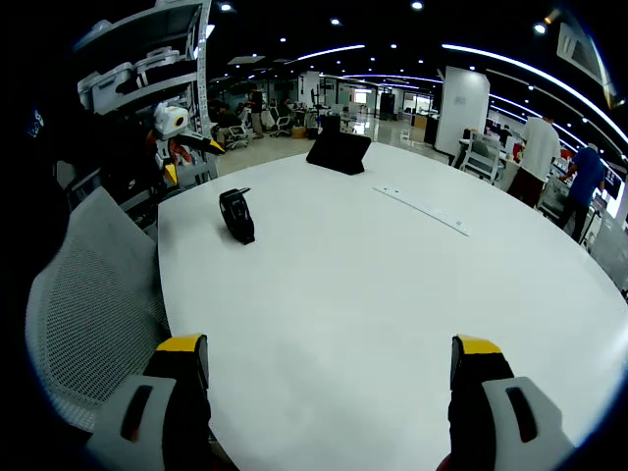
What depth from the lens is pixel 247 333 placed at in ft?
0.793

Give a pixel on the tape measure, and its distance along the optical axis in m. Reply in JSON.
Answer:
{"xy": [236, 215], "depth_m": 0.359}

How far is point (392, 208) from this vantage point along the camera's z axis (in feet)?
1.628

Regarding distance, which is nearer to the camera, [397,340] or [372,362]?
[372,362]

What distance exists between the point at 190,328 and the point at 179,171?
3.664ft

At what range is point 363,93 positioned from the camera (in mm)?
5179

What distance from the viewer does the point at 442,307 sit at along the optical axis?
0.883 feet

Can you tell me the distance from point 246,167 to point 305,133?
215.5 centimetres

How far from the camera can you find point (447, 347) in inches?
8.53

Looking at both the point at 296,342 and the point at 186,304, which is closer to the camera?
the point at 296,342

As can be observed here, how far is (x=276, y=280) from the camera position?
0.316 metres

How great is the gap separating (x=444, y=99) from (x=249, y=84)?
564.7 cm

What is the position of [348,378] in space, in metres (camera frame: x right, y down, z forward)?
(0.031, 0.157, 0.199)

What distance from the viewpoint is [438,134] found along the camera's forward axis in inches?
177.61

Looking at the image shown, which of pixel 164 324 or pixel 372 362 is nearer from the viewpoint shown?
pixel 372 362

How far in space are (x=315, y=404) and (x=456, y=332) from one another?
8.48 inches

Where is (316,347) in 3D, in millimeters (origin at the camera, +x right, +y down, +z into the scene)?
(-6, 131, 231)

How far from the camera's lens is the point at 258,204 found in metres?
0.505
